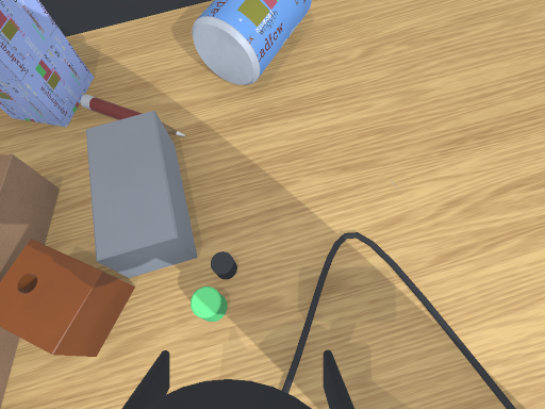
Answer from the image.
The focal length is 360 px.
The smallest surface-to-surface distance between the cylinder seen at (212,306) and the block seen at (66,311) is 2.2 inches.
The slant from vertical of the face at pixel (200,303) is 90°.
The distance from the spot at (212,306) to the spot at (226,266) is 1.2 inches.
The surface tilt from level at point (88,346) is 90°.
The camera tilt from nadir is 25°.
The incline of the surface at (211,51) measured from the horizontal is 90°.
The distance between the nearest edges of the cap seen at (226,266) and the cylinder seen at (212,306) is 0.4 inches.
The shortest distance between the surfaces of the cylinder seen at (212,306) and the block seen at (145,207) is 1.2 inches.
